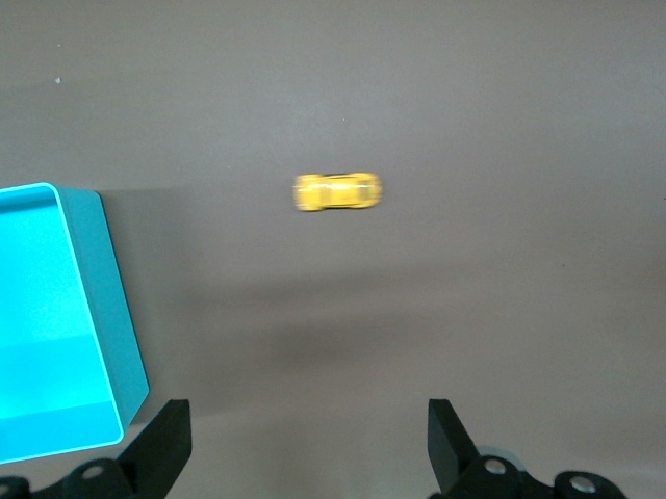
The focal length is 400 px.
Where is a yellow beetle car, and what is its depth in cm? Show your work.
Pixel: (317, 192)
Opposite edges: (293, 192), (381, 190)
Span in pixels = √((381 − 293)² + (192 − 190)²) = 88 px
Actual span ≈ 12.0 cm
Depth = focal length × actual span ÷ span in pixels = 400 × 12.0 ÷ 88 = 54.5 cm
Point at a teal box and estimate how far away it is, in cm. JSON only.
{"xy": [73, 374], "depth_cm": 58.8}
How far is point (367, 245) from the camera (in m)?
0.570
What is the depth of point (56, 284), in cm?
56.1
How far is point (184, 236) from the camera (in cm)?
55.8
